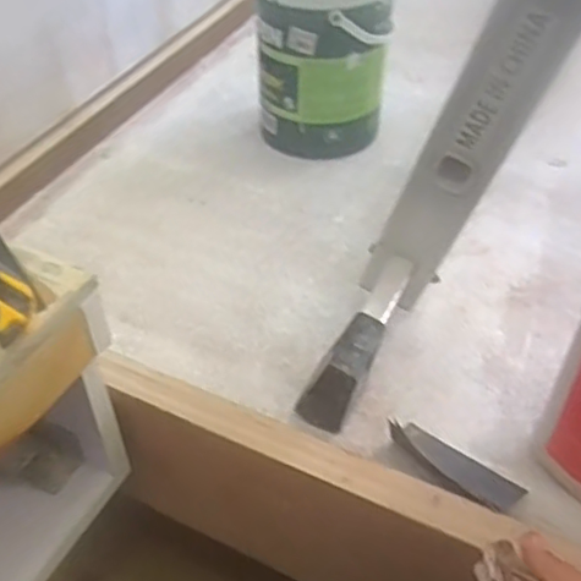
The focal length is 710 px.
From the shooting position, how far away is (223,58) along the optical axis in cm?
119.2

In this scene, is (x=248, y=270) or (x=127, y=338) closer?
(x=127, y=338)

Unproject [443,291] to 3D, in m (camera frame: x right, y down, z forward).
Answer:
(0.162, 0.002, 0.774)

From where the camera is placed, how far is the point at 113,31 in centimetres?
101.2

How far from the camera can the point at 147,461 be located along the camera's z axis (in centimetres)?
68.1

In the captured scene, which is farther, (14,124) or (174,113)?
(174,113)

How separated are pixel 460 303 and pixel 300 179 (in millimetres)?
278

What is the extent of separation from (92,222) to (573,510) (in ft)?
1.990

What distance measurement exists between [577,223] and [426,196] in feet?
1.064

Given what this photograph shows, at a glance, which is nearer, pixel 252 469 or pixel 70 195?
pixel 252 469

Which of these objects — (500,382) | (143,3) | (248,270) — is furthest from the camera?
(143,3)

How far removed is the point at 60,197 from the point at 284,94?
314mm

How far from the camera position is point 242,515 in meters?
0.665

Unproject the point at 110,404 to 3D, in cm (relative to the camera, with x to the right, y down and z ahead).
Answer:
(-15.7, 10.0, 60.9)

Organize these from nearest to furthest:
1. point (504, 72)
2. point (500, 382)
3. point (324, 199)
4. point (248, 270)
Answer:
point (504, 72)
point (500, 382)
point (248, 270)
point (324, 199)

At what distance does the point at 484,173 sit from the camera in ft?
1.985

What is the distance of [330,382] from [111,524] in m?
0.463

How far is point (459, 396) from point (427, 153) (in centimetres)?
22.7

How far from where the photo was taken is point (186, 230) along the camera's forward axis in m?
0.845

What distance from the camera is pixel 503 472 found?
614mm

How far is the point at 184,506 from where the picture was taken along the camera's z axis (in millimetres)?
707

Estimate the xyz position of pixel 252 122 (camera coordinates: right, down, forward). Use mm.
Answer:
(-55, -237, 1025)

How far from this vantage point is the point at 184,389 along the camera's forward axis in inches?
24.46
